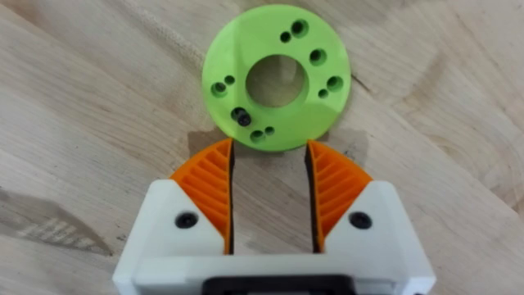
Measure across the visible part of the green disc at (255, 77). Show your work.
Real size ≈ 8.9 cm
Opposite edges: (202, 77), (350, 77)
Size in the image = 350 - 202 = 148 px
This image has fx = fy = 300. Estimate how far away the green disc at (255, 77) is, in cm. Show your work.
Distance = focal length × real size / size in the image = 300 × 8.9 / 148 = 18.0 cm
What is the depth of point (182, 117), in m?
0.203
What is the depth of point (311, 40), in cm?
17.2
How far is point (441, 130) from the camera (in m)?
0.222
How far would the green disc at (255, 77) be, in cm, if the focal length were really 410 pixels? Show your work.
Distance = focal length × real size / size in the image = 410 × 8.9 / 148 = 24.7 cm
